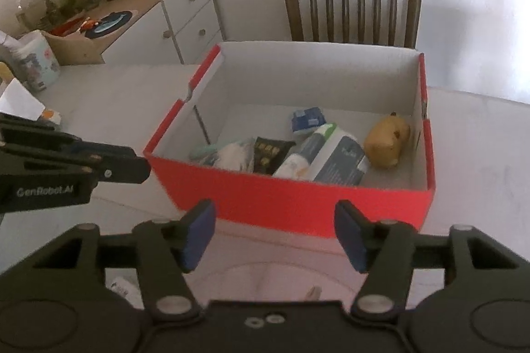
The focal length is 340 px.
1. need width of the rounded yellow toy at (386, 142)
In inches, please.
1.9 in.
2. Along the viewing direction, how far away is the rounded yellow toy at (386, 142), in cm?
37.6 cm.
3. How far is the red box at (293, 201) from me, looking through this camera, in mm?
307 mm.
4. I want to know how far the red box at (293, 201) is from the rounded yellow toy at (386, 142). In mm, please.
140 mm.
